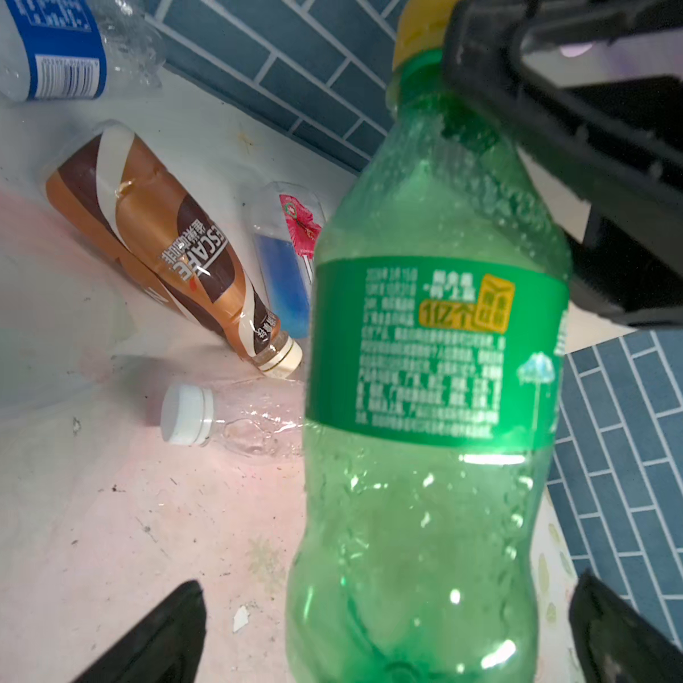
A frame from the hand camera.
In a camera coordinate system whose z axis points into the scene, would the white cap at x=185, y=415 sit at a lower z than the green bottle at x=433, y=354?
no

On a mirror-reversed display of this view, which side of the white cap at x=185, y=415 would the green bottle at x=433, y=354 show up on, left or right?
left

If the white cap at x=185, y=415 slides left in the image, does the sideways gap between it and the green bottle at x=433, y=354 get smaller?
no

